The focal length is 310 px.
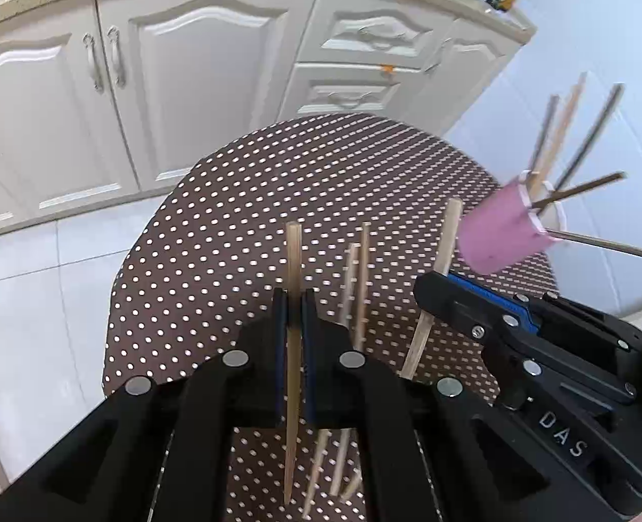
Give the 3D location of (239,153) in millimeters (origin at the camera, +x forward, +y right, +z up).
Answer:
(283, -78, 103)

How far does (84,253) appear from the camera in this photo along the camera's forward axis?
784 mm

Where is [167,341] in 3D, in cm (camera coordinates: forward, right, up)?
(21.4, -11.4, -6.5)

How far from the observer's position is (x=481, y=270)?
0.33m

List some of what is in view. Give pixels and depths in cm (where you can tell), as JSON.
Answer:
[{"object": "pink cup", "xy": [503, 231], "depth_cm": 27.4}, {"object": "upright chopstick", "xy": [292, 363]}]

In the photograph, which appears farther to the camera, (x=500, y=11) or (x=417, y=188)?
(x=500, y=11)

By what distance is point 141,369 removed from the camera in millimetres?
200

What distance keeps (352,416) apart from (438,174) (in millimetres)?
354

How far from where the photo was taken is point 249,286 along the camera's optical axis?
248mm

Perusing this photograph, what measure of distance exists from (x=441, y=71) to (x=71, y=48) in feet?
3.13

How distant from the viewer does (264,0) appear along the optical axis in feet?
1.33

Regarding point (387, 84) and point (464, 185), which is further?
point (387, 84)

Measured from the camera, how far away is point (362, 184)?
0.32 m

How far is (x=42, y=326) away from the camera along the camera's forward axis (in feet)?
2.19

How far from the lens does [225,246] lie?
25.2 cm

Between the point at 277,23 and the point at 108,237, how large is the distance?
79.2cm

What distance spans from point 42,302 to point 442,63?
4.691 ft

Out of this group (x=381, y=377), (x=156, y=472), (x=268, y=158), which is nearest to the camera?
(x=156, y=472)
